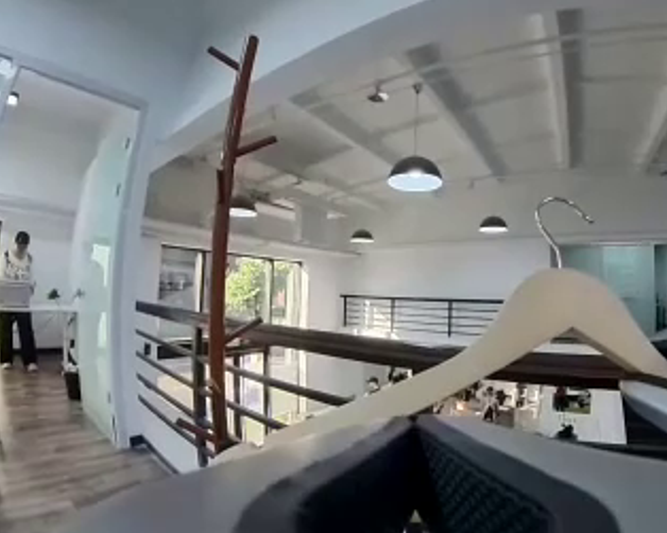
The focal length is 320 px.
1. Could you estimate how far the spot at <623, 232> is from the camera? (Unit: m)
4.125
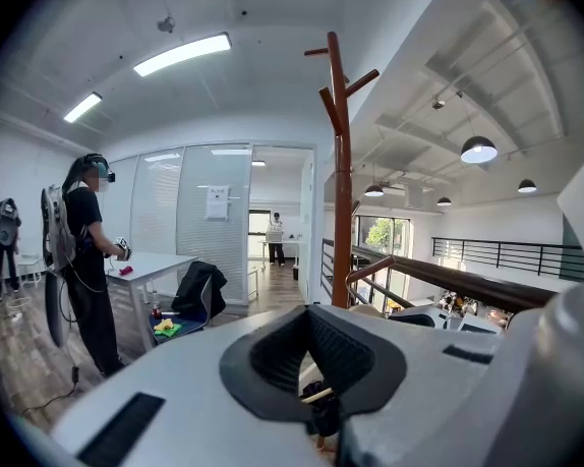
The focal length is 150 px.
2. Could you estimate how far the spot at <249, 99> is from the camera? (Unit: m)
1.975
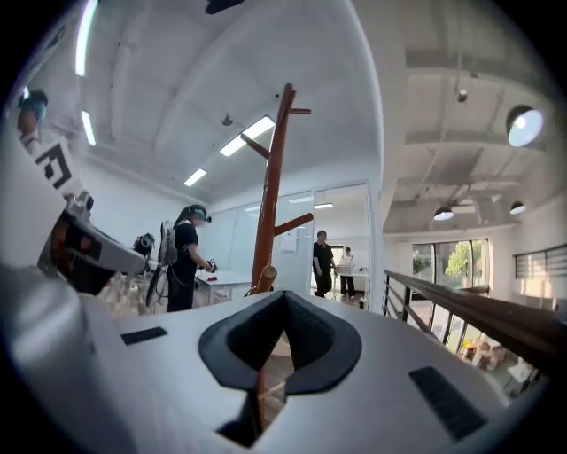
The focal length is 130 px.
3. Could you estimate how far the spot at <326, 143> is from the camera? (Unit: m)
2.410
